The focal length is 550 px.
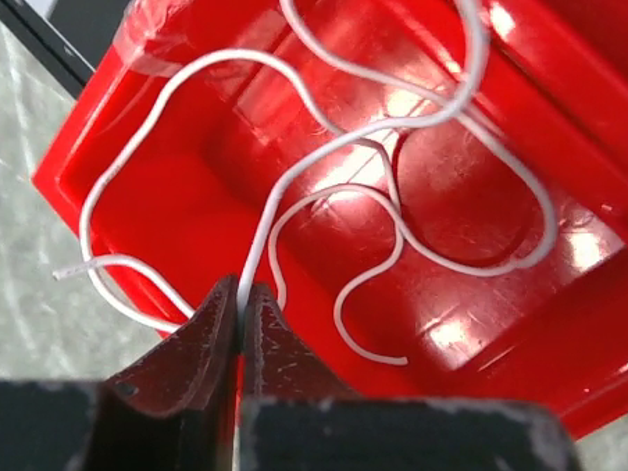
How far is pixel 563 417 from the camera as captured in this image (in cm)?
16.2

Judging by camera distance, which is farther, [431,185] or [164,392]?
[431,185]

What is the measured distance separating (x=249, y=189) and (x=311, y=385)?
0.504 feet

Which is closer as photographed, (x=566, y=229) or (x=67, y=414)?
(x=67, y=414)

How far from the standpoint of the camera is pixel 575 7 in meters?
0.169

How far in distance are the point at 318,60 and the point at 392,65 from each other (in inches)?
1.06

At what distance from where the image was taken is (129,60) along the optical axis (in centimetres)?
14.4

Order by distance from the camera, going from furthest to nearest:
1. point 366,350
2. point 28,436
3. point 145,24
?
point 366,350, point 145,24, point 28,436

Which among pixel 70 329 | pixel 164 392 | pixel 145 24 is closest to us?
pixel 164 392

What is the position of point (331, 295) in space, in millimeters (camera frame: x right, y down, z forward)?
(7, 24, 217)

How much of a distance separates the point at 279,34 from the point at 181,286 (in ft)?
0.296

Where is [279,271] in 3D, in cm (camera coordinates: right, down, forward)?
(-1.3, 1.3, 20.5)

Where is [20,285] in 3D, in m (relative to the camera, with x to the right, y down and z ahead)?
(-0.167, 0.028, 0.295)

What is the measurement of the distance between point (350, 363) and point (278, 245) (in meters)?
0.053

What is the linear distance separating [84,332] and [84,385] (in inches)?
10.93

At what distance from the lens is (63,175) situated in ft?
0.530

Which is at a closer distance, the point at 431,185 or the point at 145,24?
the point at 145,24

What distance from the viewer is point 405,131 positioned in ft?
0.640

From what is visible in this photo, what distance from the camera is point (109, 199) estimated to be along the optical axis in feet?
0.547

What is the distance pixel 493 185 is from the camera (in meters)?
0.190

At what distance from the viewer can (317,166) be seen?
21.0 centimetres

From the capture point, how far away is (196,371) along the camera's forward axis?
0.082 m

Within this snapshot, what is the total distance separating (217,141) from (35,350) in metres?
0.182
